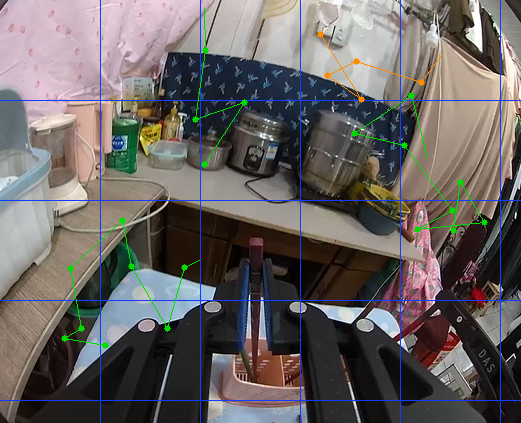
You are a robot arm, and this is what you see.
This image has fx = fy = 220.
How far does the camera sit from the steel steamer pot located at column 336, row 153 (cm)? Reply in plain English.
Close to 76.0 cm.
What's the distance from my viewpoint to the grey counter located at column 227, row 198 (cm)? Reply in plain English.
Roughly 71.2 cm from the viewpoint.
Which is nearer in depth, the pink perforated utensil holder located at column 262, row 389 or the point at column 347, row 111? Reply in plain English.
The pink perforated utensil holder located at column 262, row 389 is the nearer one.
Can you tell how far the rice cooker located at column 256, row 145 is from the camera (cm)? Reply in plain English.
The depth is 84.9 cm.
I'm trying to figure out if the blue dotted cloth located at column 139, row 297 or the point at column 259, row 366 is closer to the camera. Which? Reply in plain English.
That's the point at column 259, row 366.
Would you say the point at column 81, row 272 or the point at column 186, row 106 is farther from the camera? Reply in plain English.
The point at column 186, row 106, it's more distant.
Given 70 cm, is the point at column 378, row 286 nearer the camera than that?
no
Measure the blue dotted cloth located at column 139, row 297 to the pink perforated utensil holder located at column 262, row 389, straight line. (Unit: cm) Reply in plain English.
29.9 cm
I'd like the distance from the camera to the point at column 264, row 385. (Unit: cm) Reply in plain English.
The point at column 264, row 385 sits about 17.2 cm away.
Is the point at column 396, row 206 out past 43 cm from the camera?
yes
